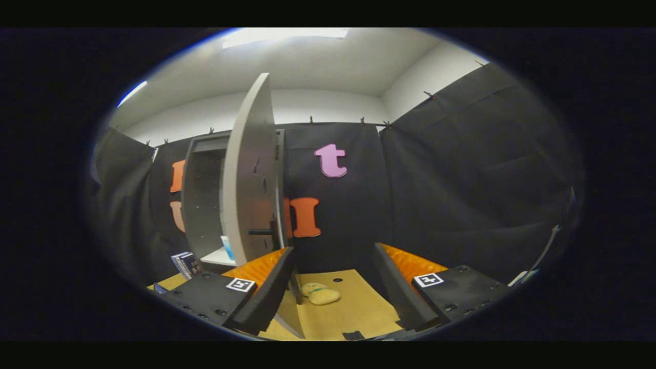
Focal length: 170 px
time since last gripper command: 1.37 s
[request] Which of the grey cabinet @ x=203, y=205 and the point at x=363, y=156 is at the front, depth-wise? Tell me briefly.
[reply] Should be the grey cabinet @ x=203, y=205.
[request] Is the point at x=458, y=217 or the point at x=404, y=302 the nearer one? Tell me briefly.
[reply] The nearer one is the point at x=404, y=302.
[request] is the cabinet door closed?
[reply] no, it's open.
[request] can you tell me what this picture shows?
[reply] a fisheye view of a robot gripper over a wooden surface, with an open grey cabinet, a soft yellowish object and colourful letters on a black curtain behind.
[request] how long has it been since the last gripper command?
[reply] 1.37 s
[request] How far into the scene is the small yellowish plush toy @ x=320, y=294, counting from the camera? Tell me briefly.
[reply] 60.1 cm or so.
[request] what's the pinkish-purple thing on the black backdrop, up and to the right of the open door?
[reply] it's a letter t.
